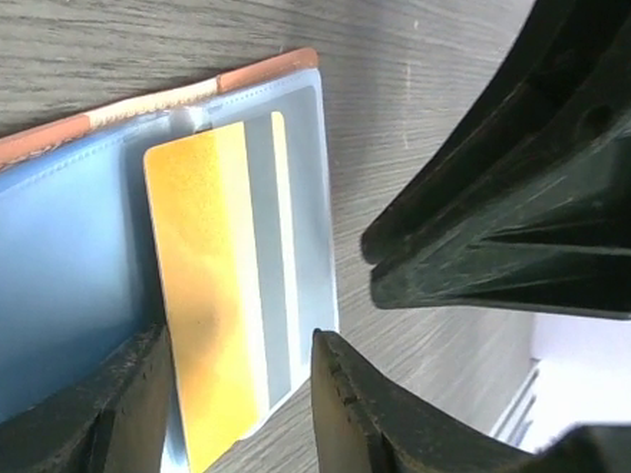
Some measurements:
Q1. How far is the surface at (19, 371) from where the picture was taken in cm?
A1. 10.9 centimeters

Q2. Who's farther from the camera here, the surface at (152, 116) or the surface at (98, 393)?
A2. the surface at (152, 116)

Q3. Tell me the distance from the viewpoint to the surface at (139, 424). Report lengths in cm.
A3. 10.4 centimeters

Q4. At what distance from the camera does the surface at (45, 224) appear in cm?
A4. 11.1 centimeters

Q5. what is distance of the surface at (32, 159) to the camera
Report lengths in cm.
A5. 11.2 centimeters

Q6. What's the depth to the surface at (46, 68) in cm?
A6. 11.9 centimeters

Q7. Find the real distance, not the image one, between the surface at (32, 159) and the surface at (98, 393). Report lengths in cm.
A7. 4.7 centimeters

